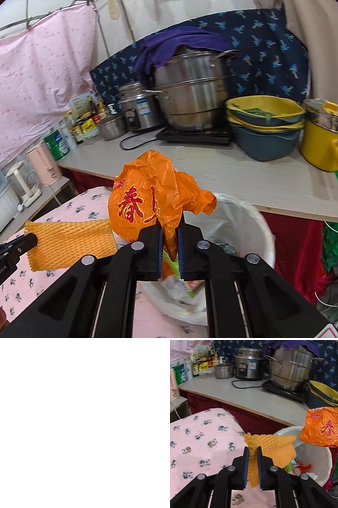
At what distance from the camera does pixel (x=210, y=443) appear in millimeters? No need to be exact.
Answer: around 314 millimeters
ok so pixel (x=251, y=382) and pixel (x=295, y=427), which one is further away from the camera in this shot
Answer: pixel (x=251, y=382)
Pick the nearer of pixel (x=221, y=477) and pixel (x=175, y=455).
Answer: pixel (x=221, y=477)
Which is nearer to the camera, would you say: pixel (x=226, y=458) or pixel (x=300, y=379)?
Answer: pixel (x=226, y=458)
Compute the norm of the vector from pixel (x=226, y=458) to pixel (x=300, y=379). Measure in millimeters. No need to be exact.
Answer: around 534 millimeters
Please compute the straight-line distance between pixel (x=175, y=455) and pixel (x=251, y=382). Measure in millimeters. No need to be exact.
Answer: around 658 millimeters
